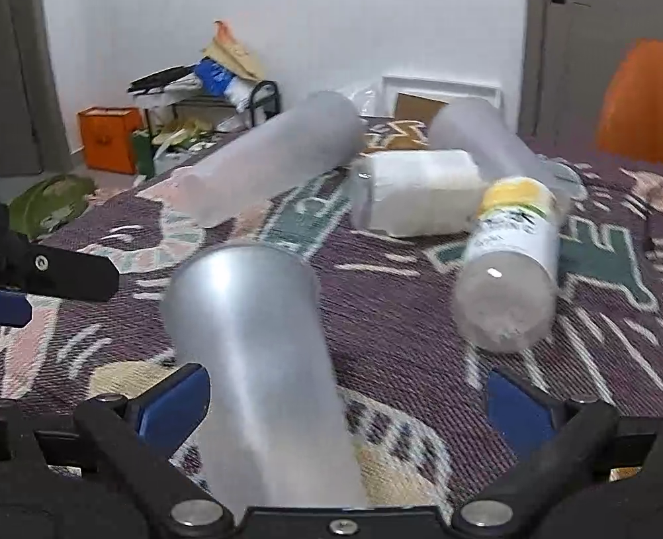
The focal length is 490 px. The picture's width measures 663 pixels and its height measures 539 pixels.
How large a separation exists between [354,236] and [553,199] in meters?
0.159

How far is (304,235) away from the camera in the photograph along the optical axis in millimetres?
399

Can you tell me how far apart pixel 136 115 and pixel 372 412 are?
241.3 cm

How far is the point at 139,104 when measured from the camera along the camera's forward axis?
2.018 m

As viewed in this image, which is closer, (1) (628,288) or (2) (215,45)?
(1) (628,288)

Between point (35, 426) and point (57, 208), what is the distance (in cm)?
242.4

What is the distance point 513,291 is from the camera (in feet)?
0.852

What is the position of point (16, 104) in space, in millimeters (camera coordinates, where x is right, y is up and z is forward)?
(-1885, 962, 2391)

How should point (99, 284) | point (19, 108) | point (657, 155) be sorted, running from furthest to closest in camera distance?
1. point (19, 108)
2. point (657, 155)
3. point (99, 284)

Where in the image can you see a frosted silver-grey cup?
(257, 365)

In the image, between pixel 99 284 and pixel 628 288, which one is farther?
pixel 628 288

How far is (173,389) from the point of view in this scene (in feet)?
0.379

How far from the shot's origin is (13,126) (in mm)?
2485

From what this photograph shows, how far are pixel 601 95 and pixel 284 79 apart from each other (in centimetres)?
126.6

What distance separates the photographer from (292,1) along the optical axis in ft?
5.762

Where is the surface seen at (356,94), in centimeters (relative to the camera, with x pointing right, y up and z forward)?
(9.1, 63.5, 171.6)

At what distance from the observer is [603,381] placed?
25.1cm

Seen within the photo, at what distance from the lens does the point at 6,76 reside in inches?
90.30
